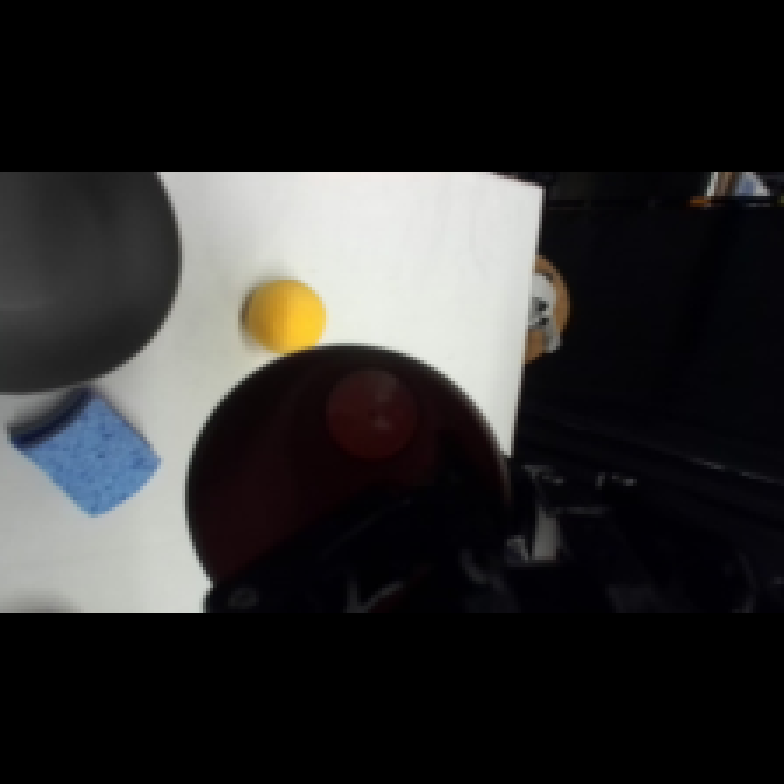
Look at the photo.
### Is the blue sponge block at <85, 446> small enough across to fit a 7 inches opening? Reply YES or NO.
YES

